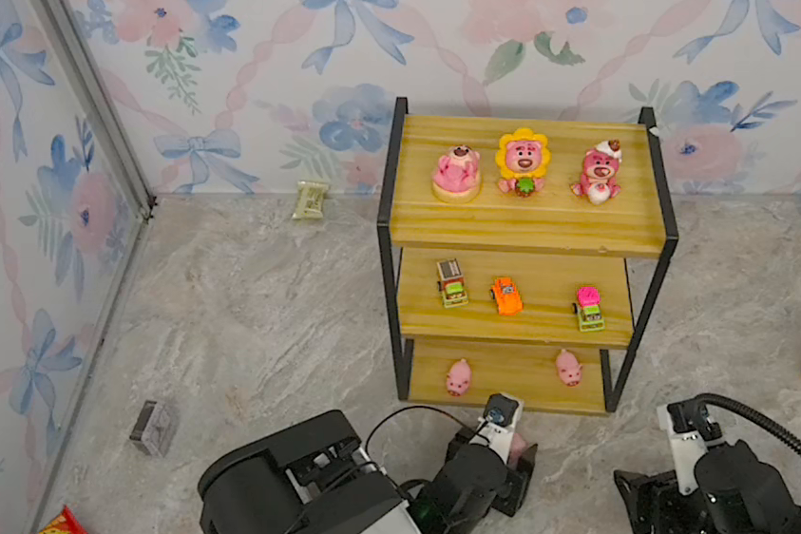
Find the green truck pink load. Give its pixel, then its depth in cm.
(589, 306), 83.5 cm
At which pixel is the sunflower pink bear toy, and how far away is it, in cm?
(523, 156), 72.1 cm
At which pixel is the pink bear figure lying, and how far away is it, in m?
(599, 173), 0.716 m
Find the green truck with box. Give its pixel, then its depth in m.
(449, 274), 0.855 m
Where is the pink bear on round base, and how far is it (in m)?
(459, 177), 0.728 m
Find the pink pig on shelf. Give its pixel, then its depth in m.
(569, 371), 0.976 m
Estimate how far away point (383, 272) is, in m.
0.751
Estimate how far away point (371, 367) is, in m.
1.019
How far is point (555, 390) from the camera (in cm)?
98.8
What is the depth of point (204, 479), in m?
0.524
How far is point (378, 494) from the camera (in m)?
0.529
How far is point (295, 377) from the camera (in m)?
1.009
